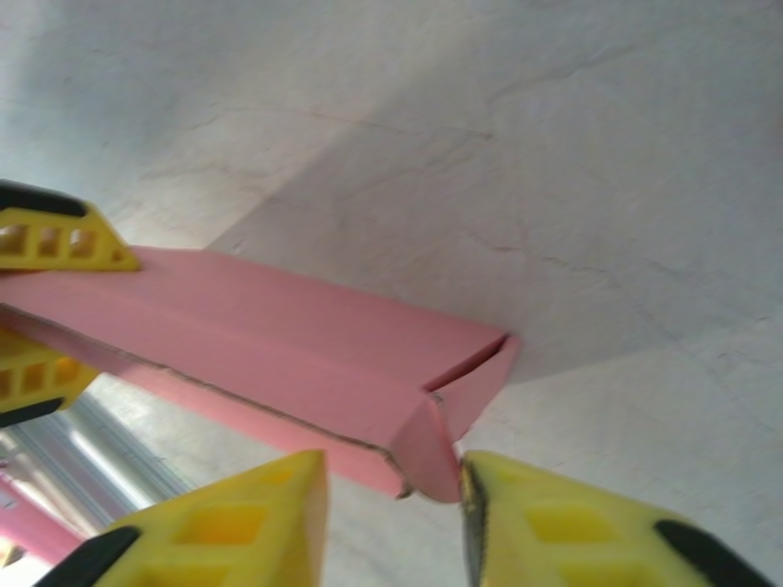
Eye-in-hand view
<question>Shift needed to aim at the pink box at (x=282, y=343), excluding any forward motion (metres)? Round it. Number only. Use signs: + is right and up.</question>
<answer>(-0.03, +0.00)</answer>
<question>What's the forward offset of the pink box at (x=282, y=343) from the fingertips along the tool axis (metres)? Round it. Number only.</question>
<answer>0.04</answer>
